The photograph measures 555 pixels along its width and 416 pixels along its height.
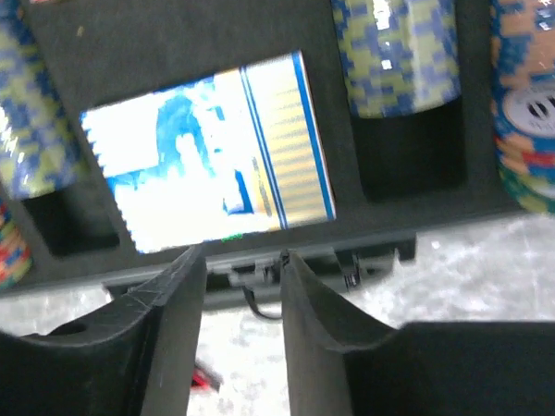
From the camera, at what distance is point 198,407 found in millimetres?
309

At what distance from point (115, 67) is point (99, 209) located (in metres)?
0.08

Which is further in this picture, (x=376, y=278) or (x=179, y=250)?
(x=376, y=278)

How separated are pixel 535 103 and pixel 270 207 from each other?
10.9 centimetres

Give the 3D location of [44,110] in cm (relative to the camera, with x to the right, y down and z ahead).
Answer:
(-9.5, -4.0, 15.8)

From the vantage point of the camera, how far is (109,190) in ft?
0.58

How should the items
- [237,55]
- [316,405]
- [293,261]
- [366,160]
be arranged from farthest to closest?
[366,160] → [237,55] → [293,261] → [316,405]

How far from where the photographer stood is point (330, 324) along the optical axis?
0.08 meters

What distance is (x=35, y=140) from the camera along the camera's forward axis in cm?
15.7

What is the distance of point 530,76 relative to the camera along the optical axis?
0.446 feet

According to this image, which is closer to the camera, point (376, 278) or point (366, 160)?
point (366, 160)

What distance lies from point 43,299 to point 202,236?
0.583ft

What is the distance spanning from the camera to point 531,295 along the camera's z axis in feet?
0.80

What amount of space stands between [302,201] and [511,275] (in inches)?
6.02

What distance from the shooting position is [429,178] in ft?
0.56

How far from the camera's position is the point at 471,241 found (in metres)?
0.23

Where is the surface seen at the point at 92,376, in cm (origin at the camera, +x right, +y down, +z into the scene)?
(-2.4, 2.2, 5.1)
